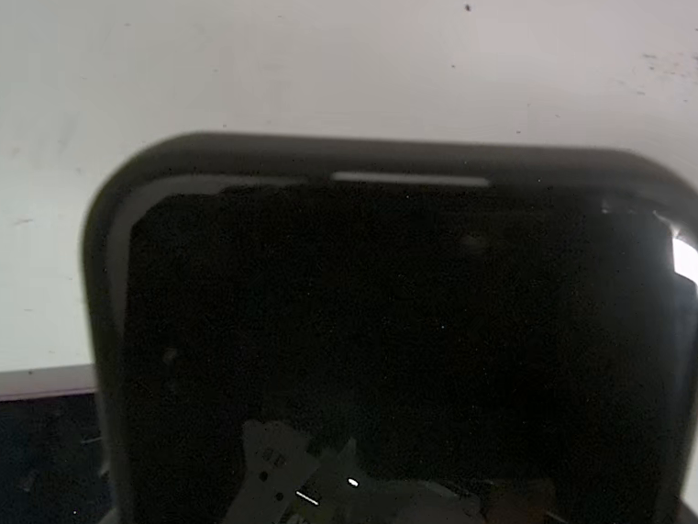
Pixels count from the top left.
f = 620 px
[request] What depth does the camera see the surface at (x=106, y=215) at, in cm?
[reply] 7 centimeters
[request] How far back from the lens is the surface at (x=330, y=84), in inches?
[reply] 13 inches
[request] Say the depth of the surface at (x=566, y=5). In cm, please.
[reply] 40 centimeters
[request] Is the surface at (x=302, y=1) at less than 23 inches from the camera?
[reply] yes
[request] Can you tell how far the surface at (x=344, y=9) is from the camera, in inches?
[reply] 13 inches
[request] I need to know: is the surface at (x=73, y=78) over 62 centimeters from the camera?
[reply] no
